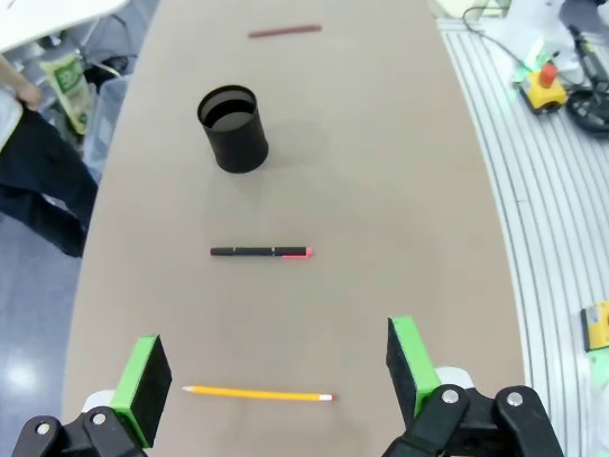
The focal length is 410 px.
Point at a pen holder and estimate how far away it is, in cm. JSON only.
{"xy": [233, 128], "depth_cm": 55.7}
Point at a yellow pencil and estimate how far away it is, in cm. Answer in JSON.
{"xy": [258, 394], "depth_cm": 44.7}
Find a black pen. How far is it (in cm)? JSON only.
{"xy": [258, 250], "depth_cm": 52.6}
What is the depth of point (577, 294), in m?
0.557
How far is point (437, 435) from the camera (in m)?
0.083
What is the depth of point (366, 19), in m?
0.714
